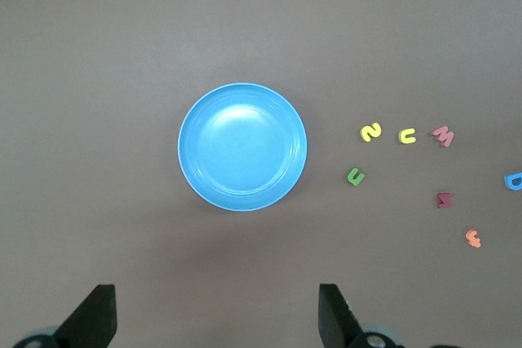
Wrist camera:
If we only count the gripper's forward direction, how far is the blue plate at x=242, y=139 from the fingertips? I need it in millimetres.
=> 387 mm
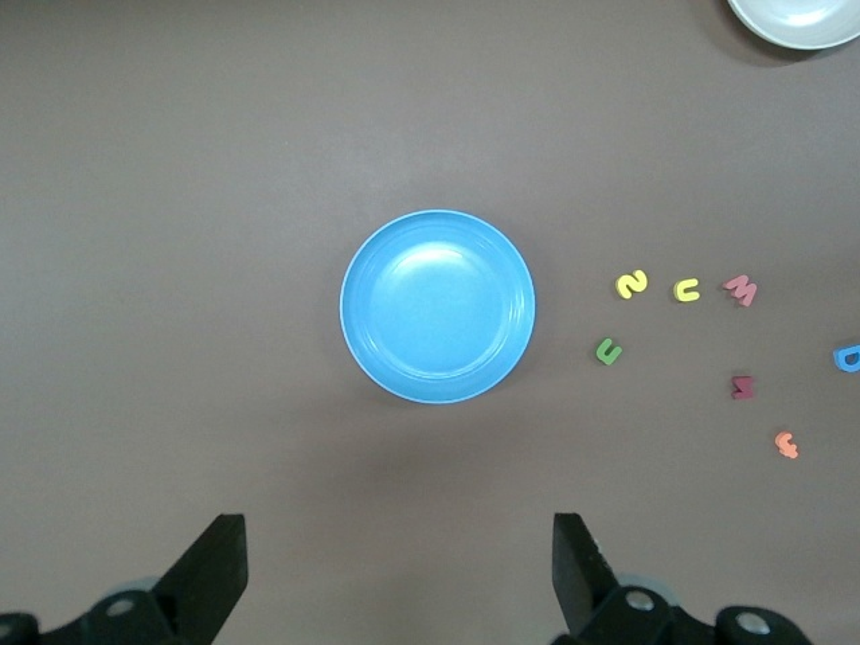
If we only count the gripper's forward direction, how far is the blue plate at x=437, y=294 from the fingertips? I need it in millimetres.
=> 387 mm
